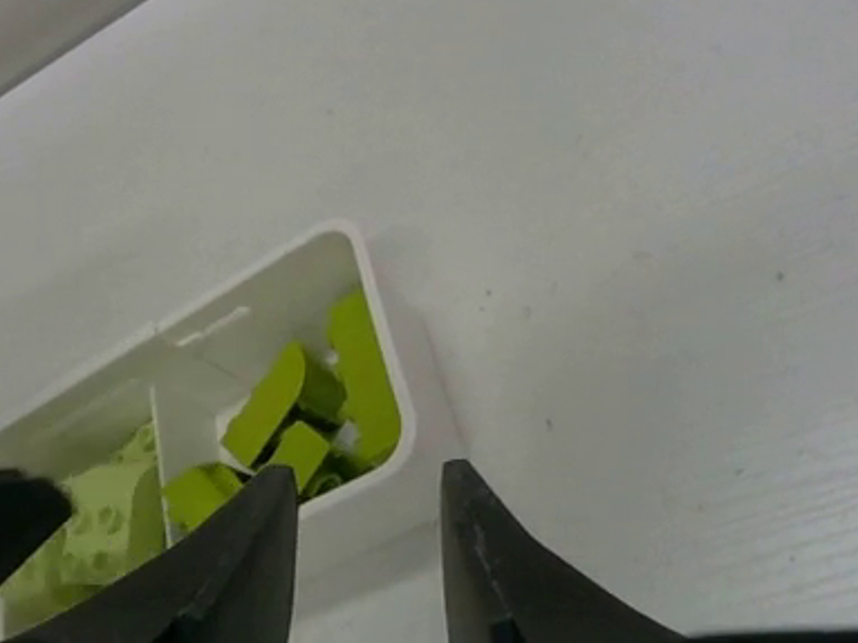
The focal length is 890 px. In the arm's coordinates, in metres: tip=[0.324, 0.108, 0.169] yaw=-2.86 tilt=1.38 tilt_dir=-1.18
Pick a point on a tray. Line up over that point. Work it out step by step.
Tray: at (390, 343)
Spot straight below the gripper: (641, 627)
Offset right in the image: about -0.047 m
Offset up in the image: about 0.079 m
Image right, in the arm's axes = (cos(yaw), sin(yaw)) = (cos(-2.86), sin(-2.86)) = (-0.961, -0.278)
Image up, in the arm's axes = (-sin(yaw), cos(yaw)) = (0.278, -0.961)
Move = offset right * image right + offset up * image up = -0.047 * (-0.961, -0.278) + 0.079 * (0.278, -0.961) = (0.067, -0.063) m
Goal = tip + move = (0.324, 0.108) + (0.067, -0.063) = (0.391, 0.045) m
Length of the move = sqrt(0.067^2 + (-0.063)^2) = 0.092 m
Lined up already (within 0.02 m)? 0.092 >= 0.02, so no
